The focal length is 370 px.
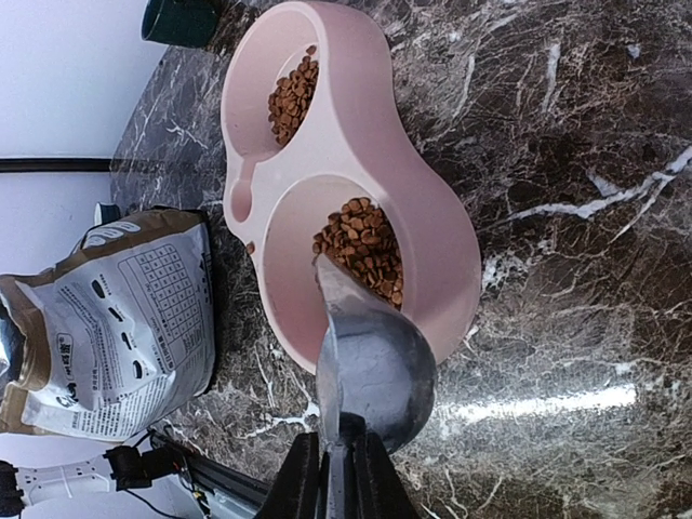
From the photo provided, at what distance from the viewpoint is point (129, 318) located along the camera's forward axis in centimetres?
29.0

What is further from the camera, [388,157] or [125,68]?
[125,68]

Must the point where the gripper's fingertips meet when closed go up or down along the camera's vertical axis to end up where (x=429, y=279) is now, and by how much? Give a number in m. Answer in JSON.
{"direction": "up", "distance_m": 0.042}

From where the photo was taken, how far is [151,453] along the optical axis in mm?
618

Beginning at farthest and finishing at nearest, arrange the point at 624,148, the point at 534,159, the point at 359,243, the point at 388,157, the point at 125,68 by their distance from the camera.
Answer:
the point at 125,68 → the point at 359,243 → the point at 388,157 → the point at 534,159 → the point at 624,148

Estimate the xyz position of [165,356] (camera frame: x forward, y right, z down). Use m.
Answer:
(0.313, -0.158, 0.090)

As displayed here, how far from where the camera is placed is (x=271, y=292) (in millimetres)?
268

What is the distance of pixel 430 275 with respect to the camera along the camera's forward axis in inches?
7.21

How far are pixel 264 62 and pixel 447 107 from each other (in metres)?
0.17

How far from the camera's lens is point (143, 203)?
63.4 centimetres

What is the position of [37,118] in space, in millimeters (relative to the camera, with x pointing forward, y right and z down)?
(611, -680, -322)

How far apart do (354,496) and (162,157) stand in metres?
0.60

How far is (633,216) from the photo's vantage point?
0.14 metres

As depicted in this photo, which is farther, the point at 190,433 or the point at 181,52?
the point at 190,433

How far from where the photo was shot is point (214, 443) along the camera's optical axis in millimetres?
494

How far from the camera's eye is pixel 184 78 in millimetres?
482

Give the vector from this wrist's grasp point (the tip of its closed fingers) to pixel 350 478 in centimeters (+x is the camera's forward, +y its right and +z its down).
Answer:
(-2.4, 0.3, -0.5)

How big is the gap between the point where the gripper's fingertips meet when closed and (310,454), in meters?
0.02

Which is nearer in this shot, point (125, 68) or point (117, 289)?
point (117, 289)

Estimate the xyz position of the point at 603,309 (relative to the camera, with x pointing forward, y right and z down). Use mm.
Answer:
(154, 137, 25)

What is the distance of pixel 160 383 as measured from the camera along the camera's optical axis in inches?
12.19

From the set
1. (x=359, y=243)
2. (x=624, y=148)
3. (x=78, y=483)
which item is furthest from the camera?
(x=78, y=483)

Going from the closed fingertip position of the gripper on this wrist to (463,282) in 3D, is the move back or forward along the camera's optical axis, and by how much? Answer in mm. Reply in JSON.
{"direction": "forward", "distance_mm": 103}

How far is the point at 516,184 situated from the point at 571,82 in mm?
66

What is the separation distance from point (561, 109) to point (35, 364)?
0.39 metres

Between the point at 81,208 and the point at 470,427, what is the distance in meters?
1.02

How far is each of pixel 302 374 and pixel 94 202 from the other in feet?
2.84
